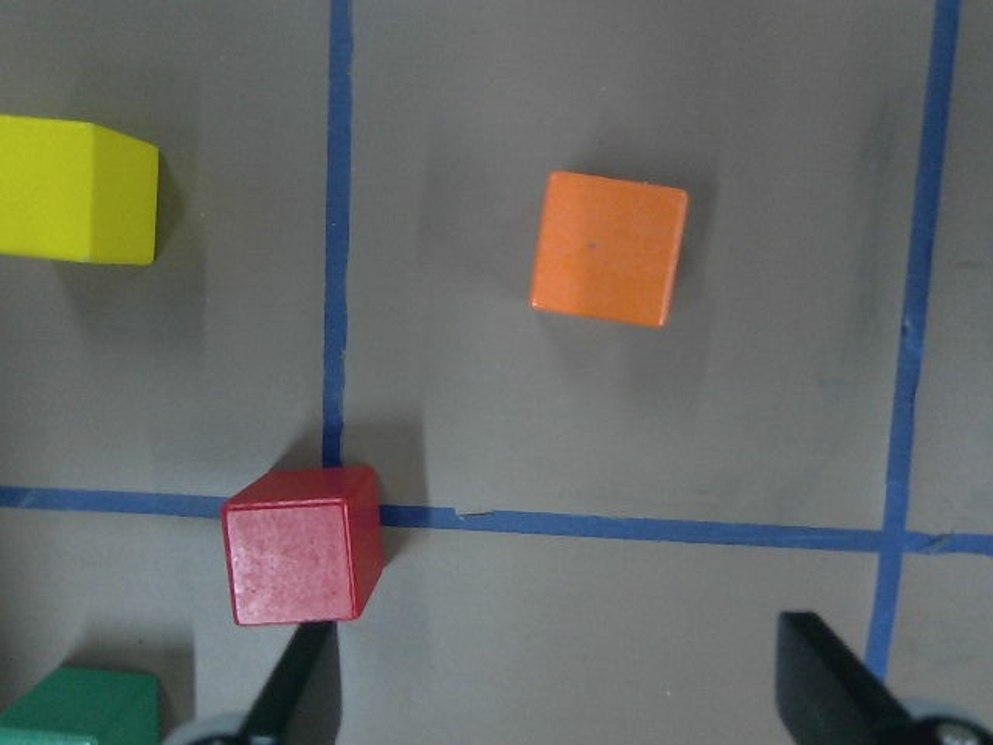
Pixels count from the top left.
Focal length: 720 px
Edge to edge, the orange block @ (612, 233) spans 4.8 cm.
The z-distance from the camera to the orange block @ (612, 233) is 24.9 cm.
